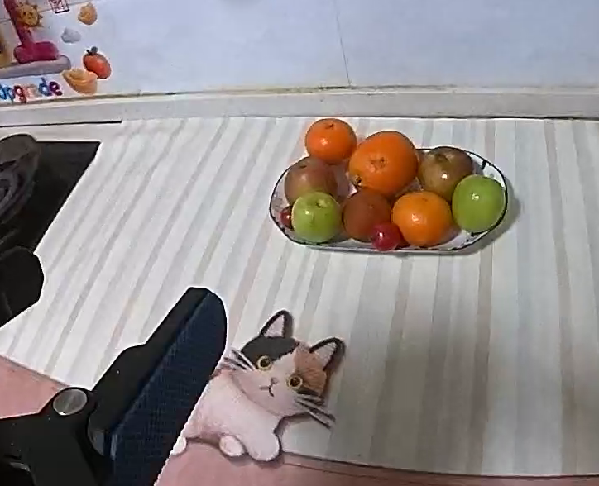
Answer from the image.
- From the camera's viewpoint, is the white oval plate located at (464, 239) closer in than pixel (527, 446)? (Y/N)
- N
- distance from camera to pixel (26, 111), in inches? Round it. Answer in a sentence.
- The z-distance from the camera to pixel (26, 111) is 37 in.
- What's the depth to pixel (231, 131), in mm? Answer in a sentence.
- Measured from the camera, pixel (231, 131) is 770 mm away.
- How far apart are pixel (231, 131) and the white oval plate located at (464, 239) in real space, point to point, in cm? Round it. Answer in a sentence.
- Pixel (231, 131) and the white oval plate located at (464, 239) are 40 cm apart.
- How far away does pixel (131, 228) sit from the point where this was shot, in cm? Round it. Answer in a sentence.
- The z-distance from the camera to pixel (131, 228) is 69 cm.
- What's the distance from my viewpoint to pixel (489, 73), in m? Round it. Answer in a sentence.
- Pixel (489, 73) appears at a camera distance of 0.62 m.
